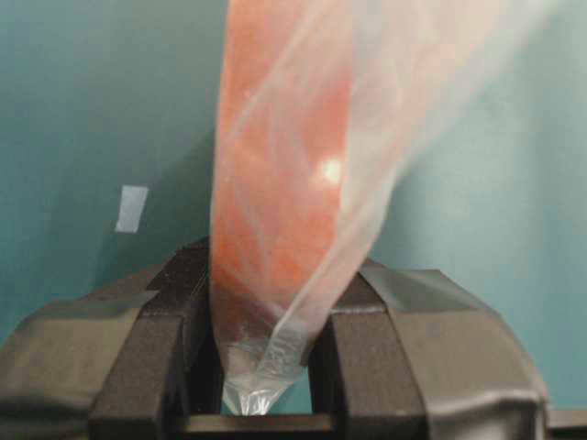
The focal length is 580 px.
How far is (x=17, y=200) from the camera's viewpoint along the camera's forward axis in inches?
6.15

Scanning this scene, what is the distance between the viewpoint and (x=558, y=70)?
0.186 meters

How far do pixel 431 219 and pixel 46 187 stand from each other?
108 millimetres

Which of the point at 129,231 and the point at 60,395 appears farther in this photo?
the point at 129,231

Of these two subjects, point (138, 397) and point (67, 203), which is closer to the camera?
point (138, 397)

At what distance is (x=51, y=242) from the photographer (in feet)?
0.500

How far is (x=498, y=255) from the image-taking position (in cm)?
16.6

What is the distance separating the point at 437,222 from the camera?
0.169 m

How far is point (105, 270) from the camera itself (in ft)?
0.496

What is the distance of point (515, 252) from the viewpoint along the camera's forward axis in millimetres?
166

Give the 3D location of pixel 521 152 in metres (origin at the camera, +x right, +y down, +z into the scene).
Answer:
(0.072, -0.019, 0.176)

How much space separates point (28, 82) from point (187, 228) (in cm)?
6.5

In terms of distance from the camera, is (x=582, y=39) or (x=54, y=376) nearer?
(x=54, y=376)

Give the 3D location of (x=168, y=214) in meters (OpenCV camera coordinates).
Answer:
(-0.031, 0.000, 0.159)

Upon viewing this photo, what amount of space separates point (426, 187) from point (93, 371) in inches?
4.87

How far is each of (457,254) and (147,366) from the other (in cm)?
11.5

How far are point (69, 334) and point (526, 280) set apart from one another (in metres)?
0.130

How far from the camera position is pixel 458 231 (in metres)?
0.168

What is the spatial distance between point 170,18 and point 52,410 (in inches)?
5.45

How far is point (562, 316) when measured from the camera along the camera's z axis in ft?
0.530

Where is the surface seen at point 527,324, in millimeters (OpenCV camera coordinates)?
(68, 30, 161)
